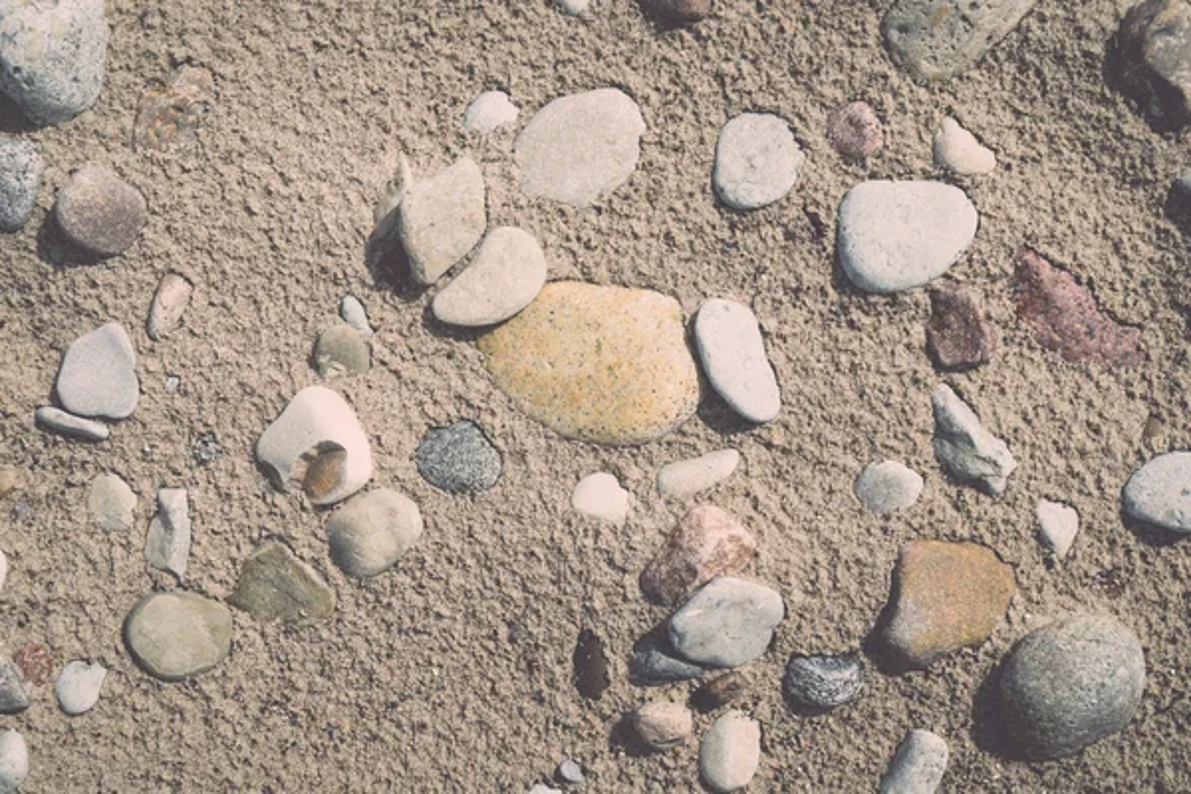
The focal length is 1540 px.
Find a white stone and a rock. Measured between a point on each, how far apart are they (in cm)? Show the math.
White stone: pixel (902, 233), depth ≈ 51.9 cm
Rock: pixel (598, 362), depth ≈ 51.9 cm
Difference in the image plane ≈ 11.1 cm
Depth difference = 51.9 - 51.9 = 0.0 cm
Distance = √(difference in the image plane² + depth difference²) = √(11.1² + 0.0²) = 11.1 cm
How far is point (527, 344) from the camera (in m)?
0.523
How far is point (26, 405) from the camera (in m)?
0.535
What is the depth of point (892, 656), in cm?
52.5
